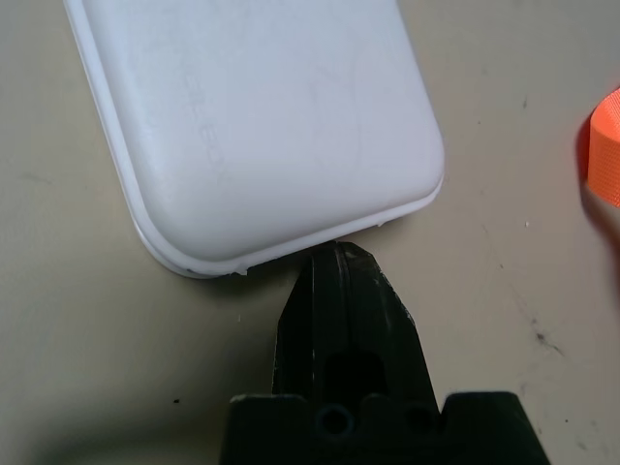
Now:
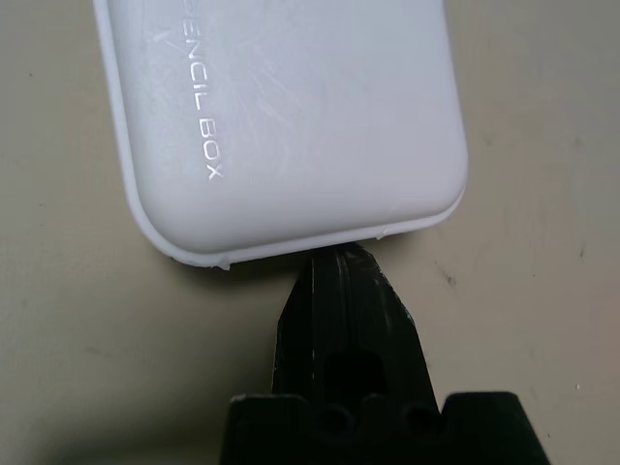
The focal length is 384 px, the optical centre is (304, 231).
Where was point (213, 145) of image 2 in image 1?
moved
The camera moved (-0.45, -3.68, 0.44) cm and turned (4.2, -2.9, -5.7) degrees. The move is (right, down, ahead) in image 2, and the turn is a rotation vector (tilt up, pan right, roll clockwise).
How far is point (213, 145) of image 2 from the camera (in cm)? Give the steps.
In image 1: it moved, so can't triangulate
Estimated depth ≈ 9.2 cm
